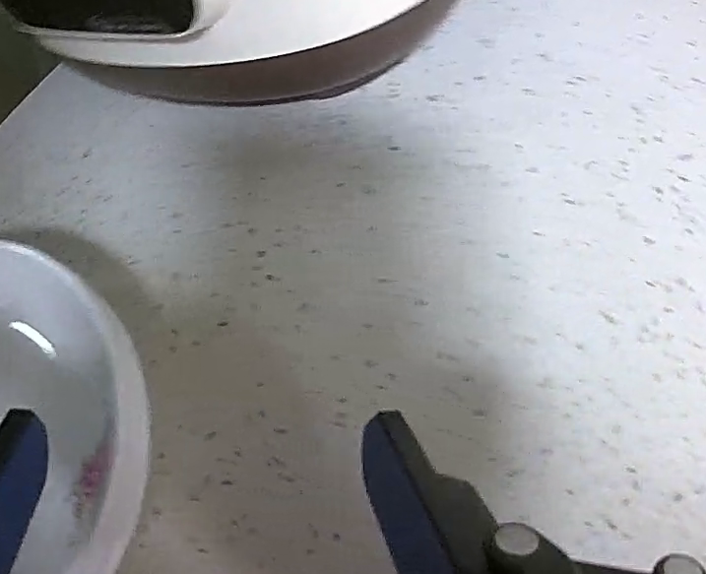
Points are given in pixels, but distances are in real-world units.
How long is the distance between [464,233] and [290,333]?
65 millimetres

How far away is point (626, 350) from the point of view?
168 millimetres

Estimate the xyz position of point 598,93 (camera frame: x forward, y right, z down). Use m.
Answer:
(0.223, 0.104, -0.076)

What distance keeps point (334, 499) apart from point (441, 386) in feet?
0.14

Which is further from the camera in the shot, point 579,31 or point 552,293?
point 579,31

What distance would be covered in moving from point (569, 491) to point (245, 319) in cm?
11.2

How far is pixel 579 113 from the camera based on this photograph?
0.718ft

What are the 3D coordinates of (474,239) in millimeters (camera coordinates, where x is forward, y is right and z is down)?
(194, 40, -15)

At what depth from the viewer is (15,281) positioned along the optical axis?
7.43 inches

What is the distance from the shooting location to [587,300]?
17.8 cm

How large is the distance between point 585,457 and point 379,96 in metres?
0.15

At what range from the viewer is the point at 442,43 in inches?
9.81

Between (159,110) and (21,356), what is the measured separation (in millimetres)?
125

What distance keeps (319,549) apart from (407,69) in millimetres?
187

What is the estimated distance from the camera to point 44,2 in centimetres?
18.9

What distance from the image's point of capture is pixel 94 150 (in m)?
0.24

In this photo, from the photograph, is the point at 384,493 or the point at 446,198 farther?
the point at 446,198

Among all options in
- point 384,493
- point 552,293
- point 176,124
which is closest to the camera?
point 384,493

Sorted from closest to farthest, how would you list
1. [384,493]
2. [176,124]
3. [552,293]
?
[384,493]
[552,293]
[176,124]

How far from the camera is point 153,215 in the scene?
0.719 feet

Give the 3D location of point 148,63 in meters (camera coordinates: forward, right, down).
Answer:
(0.198, -0.071, -0.082)

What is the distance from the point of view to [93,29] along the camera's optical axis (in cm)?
19.1

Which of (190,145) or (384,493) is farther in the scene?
(190,145)
